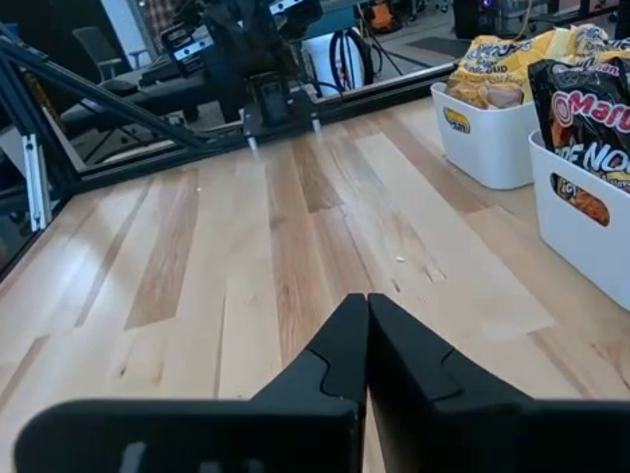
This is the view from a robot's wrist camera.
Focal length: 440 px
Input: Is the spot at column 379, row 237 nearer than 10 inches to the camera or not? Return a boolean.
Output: false
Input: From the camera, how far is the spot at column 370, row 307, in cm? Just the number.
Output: 9.6
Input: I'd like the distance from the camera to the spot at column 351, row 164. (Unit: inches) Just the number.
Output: 19.6
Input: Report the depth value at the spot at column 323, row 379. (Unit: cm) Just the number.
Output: 6.4
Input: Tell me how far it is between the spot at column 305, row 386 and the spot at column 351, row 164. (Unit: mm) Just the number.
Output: 450
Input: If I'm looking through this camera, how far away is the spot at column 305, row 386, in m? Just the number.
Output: 0.062
